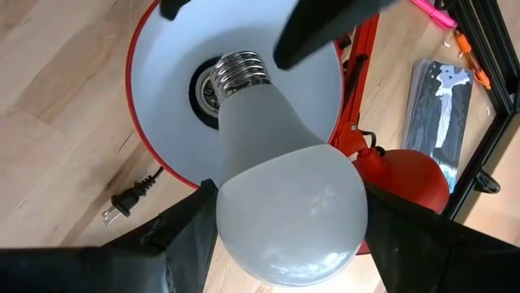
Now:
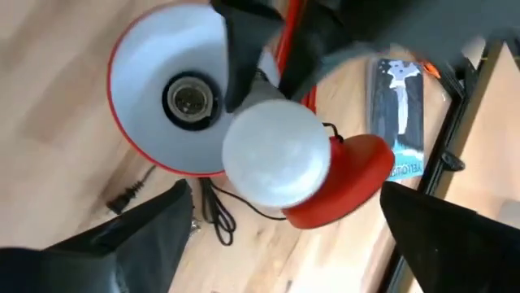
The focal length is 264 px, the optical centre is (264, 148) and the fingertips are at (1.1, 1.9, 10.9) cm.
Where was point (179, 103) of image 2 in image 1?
[208, 95]
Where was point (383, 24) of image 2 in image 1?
out of view
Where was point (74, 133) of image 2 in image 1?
[81, 114]
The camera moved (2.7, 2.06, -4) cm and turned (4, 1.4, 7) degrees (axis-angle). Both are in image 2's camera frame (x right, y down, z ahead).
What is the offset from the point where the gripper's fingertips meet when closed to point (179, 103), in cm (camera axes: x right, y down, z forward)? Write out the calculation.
In image 1: (208, 95)
Lens distortion: small
Without the rotation = (208, 95) rotated by (-4, -1.4, -7) degrees = (197, 121)
Disparity in x = 197 − 179 = 18 px
Pixels from centre = 197 − 264 = -67 px
Depth = (focal length × move right − pixels from centre × move ahead) ÷ disparity = (264 × 2.7 − (-67) × (-4)) ÷ 18 = (712.8 − 268) ÷ 18 = 444.8 ÷ 18 = 24.7 cm
Right of the camera = (x − centre x) × depth ÷ focal length = (179 − 264) × 24.7 ÷ 264 = -8.0 cm
Down from the camera = (y − centre y) × depth ÷ focal length = (103 − 148) × 24.7 ÷ 264 = -4.2 cm
Offset = (right, down, depth) − fingertips = (-8.0, -4.2, 24.7) − (1.1, 1.9, 10.9) = (-9.1, -6.1, 13.8) cm
Between the fingers? no
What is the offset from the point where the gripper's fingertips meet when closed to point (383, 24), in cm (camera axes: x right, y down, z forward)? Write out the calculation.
In image 1: out of view, so can't triangulate
Depth by eye ≈ 11.1 cm
Right of the camera = (x − centre x) × depth ÷ focal length = (383 − 264) × 11.1 ÷ 264 = 5.0 cm
Down from the camera = (y − centre y) × depth ÷ focal length = (24 − 148) × 11.1 ÷ 264 = -5.2 cm
Offset = (right, down, depth) − fingertips = (5.0, -5.2, 11.1) − (1.1, 1.9, 10.9) = (3.9, -7.1, 0.2) cm
Between the fingers? no
